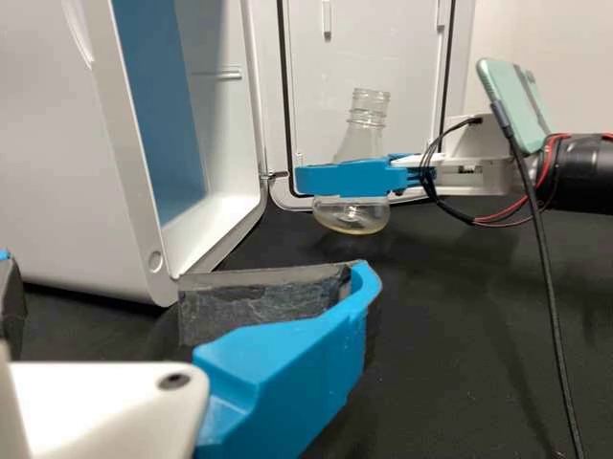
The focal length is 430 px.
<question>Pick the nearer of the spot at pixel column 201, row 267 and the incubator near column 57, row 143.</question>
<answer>The incubator near column 57, row 143</answer>
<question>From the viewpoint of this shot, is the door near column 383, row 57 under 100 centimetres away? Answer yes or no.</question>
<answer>Yes</answer>
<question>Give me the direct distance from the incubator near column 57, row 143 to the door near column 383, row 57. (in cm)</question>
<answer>About 38.1 centimetres</answer>
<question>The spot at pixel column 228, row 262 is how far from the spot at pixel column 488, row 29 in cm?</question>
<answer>About 48.5 centimetres</answer>
